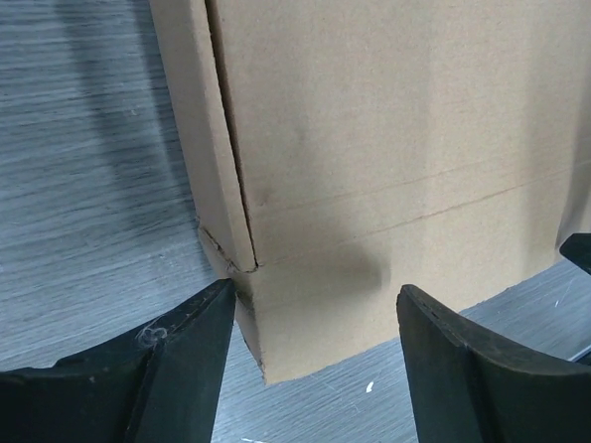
left or right from the gripper to the box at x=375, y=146:
Right.
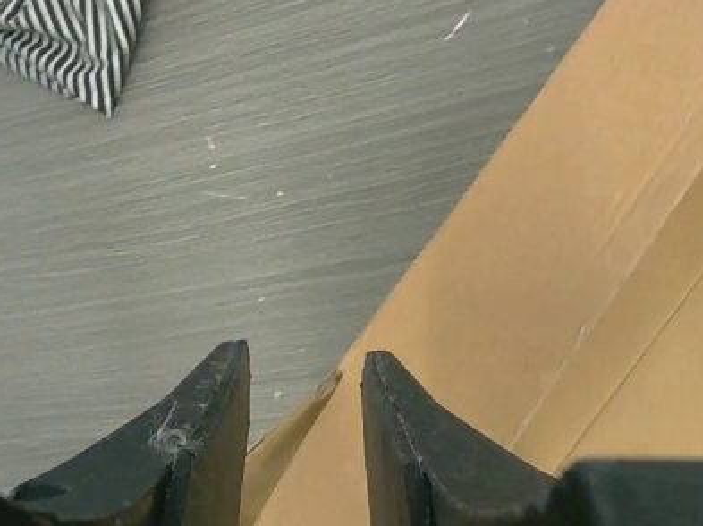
left or right from the gripper to the paper box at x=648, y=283:
Right.
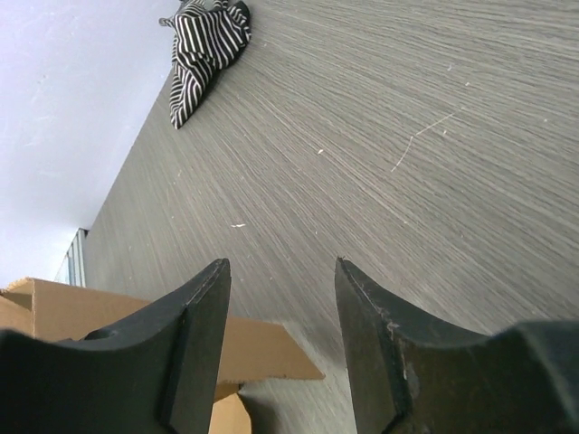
left or right from the gripper to the box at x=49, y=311:
Left.
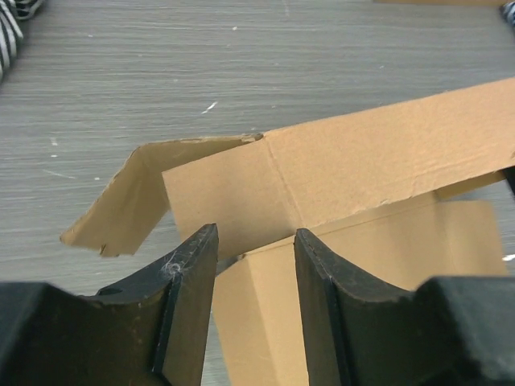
left or right from the gripper to the box at x=364, y=178:
Right.
